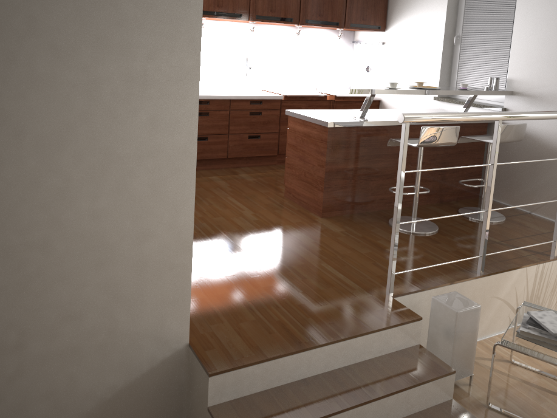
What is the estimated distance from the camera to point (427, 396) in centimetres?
273

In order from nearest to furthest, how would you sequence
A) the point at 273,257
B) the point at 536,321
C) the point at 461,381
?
the point at 536,321 → the point at 461,381 → the point at 273,257

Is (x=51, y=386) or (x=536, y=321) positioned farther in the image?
(x=536, y=321)

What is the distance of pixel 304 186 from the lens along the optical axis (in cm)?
457

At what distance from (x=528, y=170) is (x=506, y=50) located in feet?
3.88

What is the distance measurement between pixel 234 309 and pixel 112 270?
2.66 feet

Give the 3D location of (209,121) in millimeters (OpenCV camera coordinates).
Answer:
(-715, -905, 5462)

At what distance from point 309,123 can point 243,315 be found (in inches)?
79.6

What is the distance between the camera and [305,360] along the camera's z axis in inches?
103

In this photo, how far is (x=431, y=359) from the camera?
2871 mm

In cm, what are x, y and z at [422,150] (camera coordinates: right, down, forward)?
(113, -46, 415)

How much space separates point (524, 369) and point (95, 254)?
2.61m

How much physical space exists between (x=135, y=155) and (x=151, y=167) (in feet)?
0.30

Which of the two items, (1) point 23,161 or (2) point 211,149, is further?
(2) point 211,149

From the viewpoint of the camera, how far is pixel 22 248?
209cm

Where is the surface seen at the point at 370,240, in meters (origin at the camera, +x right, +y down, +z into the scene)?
(0.67, 0.23, 3.97)

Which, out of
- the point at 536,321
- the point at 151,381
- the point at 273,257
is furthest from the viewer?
the point at 273,257

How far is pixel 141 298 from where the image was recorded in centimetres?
240

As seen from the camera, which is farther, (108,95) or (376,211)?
(376,211)

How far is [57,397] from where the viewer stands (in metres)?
2.35

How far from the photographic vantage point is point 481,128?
5019 millimetres

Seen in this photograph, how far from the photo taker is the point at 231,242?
3.77 m

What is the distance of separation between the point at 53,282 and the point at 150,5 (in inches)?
45.8
